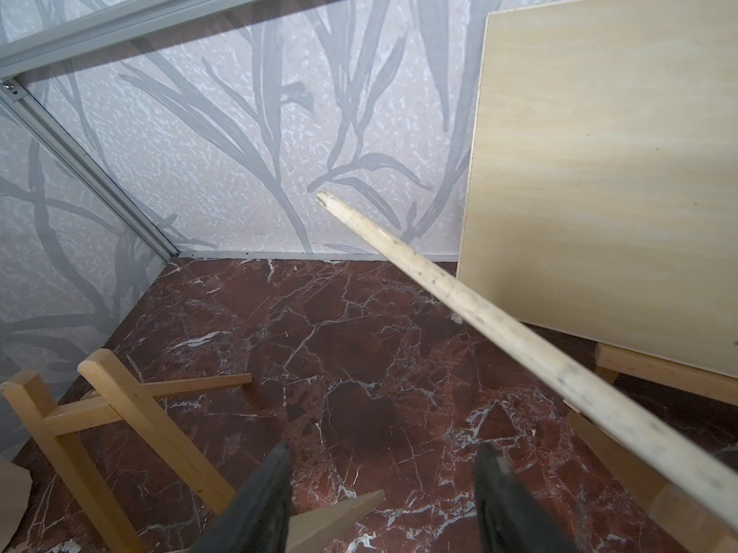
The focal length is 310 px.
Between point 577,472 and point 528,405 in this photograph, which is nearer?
point 577,472

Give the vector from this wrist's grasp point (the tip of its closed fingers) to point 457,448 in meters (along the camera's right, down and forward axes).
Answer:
(0.099, 0.134, 0.260)

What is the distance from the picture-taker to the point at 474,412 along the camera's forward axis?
0.373m

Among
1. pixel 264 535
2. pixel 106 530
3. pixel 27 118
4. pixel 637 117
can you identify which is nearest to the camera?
pixel 264 535

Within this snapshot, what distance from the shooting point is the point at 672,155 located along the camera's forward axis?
25.9 centimetres

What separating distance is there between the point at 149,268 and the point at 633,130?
3.001ft

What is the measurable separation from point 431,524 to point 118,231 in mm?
795

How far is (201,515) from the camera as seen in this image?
38.3cm

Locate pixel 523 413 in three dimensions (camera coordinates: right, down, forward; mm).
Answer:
(182, 150, 358)

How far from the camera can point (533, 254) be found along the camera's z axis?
13.50 inches

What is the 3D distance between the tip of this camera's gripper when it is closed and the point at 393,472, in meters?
0.309

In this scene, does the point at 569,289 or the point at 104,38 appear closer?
the point at 569,289

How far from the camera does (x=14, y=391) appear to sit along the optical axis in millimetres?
241

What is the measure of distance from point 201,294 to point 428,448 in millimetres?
520

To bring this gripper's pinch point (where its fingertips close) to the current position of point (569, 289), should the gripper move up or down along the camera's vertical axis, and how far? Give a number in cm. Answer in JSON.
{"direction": "up", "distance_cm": 3.8}

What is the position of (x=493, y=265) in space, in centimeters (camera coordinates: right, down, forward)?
(15.1, -1.3, 37.1)

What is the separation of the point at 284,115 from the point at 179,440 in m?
0.396

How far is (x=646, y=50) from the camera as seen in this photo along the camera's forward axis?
0.249 m

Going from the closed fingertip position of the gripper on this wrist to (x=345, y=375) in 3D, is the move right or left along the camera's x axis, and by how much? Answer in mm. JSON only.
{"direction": "left", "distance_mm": 38}

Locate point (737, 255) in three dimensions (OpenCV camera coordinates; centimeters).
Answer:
(31.7, -1.7, 25.6)

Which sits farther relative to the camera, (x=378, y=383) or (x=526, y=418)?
(x=378, y=383)

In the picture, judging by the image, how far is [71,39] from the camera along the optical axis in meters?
0.427

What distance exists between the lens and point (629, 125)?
0.268m

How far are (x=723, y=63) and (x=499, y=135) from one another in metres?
0.166

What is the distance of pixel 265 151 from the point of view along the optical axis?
0.510 m

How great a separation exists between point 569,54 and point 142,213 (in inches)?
32.31

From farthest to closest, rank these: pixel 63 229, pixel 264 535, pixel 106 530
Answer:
pixel 63 229 → pixel 106 530 → pixel 264 535
